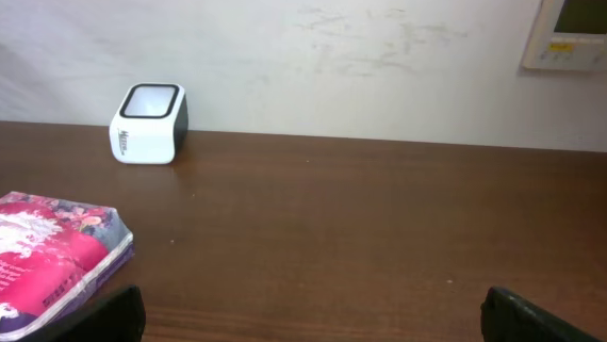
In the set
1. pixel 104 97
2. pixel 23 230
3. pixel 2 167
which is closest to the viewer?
pixel 23 230

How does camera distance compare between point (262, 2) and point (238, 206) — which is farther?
point (262, 2)

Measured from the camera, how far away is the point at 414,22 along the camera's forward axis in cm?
52.9

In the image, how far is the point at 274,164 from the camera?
530 millimetres

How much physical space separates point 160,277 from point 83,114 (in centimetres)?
45.8

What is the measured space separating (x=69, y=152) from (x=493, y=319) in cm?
61.7

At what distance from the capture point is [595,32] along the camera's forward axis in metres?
0.507

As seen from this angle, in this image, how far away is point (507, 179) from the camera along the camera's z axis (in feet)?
1.694

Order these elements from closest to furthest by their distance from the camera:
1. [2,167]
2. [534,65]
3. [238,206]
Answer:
1. [238,206]
2. [2,167]
3. [534,65]

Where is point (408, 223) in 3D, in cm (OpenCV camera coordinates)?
(12.6, 6.3, 41.1)

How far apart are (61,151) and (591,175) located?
84.5 cm

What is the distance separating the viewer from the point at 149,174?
0.490 metres

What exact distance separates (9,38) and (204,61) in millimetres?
320

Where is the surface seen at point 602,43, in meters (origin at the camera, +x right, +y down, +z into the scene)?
(0.455, -0.195, 0.514)

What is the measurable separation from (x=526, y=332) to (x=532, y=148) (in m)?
0.669

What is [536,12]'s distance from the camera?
0.509m

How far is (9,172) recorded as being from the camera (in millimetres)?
483

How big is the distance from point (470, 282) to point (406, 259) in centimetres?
6.3

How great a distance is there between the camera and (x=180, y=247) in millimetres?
360

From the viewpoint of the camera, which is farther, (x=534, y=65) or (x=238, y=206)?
(x=534, y=65)

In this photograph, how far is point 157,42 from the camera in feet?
1.855

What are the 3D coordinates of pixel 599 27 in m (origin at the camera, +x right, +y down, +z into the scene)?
(0.439, -0.214, 0.503)

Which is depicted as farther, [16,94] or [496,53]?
[16,94]
